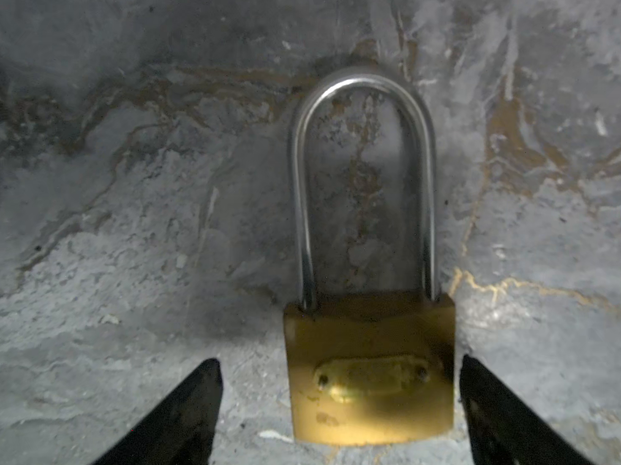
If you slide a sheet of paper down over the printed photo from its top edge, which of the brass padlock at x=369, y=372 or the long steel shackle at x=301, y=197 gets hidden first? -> the long steel shackle
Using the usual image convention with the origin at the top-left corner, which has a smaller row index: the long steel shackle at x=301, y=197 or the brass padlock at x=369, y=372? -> the long steel shackle
